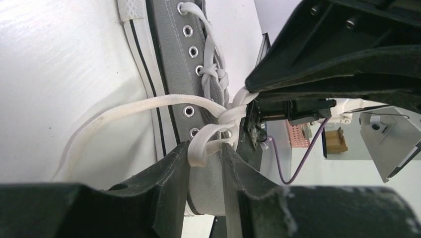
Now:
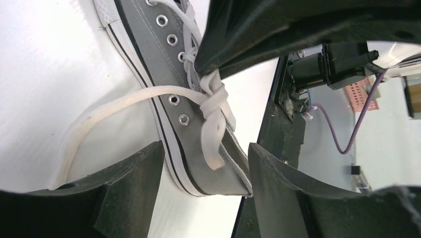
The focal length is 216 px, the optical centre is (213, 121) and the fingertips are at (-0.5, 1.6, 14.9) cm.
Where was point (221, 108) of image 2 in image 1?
[235, 121]
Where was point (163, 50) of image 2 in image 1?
[185, 59]
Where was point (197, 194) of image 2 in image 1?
[187, 213]
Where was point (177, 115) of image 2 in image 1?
[189, 128]
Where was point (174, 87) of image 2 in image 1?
[197, 97]
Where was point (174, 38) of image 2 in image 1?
[194, 50]
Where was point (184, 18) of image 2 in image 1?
[211, 33]
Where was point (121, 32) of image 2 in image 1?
[144, 31]
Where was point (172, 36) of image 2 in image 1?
[193, 48]
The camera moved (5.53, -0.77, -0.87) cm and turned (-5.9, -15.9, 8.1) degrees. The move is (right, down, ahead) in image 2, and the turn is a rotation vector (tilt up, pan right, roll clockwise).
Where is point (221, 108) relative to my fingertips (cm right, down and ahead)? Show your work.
Same point in image 1: (235, 121)
Lens distortion: small
Without the rotation = (235, 121) rotated by (5.9, 15.9, -8.1) degrees = (297, 90)
Parallax in x = 297 - 221 = 76 px
Pixels from centre = 297 - 213 = 84 px
Depth = (focal length * move right - pixels from centre * move ahead) / parallax = (216 * 5.53 - 84 * (-0.87)) / 76 = (1194.48 - (-73.08)) / 76 = 1267.56 / 76 = 16.7 cm
Right of the camera = (x - centre x) * depth / focal length = (221 - 213) * 16.7 / 216 = 0.6 cm
Down from the camera = (y - centre y) * depth / focal length = (108 - 121) * 16.7 / 216 = -1.0 cm
From the fingertips = (right, down, depth) - fingertips = (0.6, -1.0, 16.7) - (-0.5, 1.6, 14.9) = (1.1, -2.6, 1.8) cm
Is that point where the fingertips would close? no
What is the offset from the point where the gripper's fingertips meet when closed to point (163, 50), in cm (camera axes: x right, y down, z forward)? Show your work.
Same point in image 1: (185, 59)
Lens distortion: small
Without the rotation = (185, 59) rotated by (5.9, 15.9, -8.1) degrees = (235, 35)
Parallax in x = 235 - 163 = 72 px
Pixels from centre = 235 - 213 = 22 px
Depth = (focal length * move right - pixels from centre * move ahead) / parallax = (216 * 5.53 - 22 * (-0.87)) / 72 = (1194.48 - (-19.14)) / 72 = 1213.62 / 72 = 16.9 cm
Right of the camera = (x - centre x) * depth / focal length = (163 - 213) * 16.9 / 216 = -3.9 cm
Down from the camera = (y - centre y) * depth / focal length = (50 - 121) * 16.9 / 216 = -5.6 cm
From the fingertips = (right, down, depth) - fingertips = (-3.9, -5.6, 16.9) - (-0.5, 1.6, 14.9) = (-3.4, -7.2, 2.0) cm
Is that point where the fingertips would close? no
